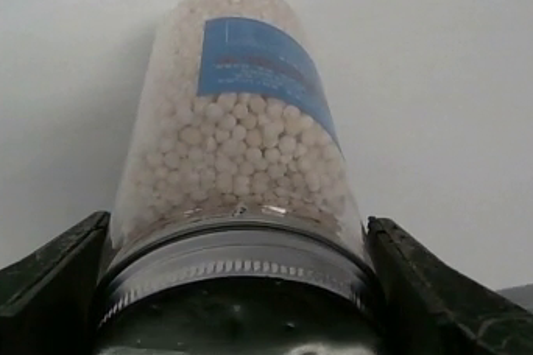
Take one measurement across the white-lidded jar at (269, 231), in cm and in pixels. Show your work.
True span ≈ 5.1 cm
Opposite edges: (112, 214), (361, 241)
Span in pixels = √((361 − 112)² + (241 − 214)²) = 250 px
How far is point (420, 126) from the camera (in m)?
0.344
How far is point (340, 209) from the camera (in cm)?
12.4
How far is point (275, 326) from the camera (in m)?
0.099
